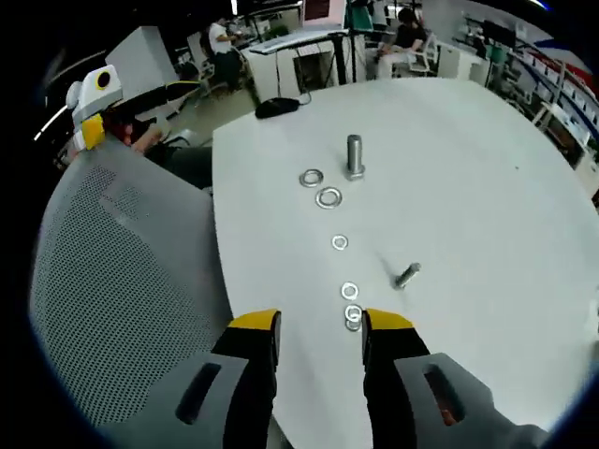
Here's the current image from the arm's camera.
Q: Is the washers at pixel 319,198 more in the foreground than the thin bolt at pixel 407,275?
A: no
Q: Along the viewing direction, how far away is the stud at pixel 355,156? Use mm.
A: 247mm
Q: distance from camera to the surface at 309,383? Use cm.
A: 15.3cm
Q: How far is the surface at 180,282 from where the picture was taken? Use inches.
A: 7.7in
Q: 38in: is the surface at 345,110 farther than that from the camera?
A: no
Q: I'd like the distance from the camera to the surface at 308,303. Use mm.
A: 201mm
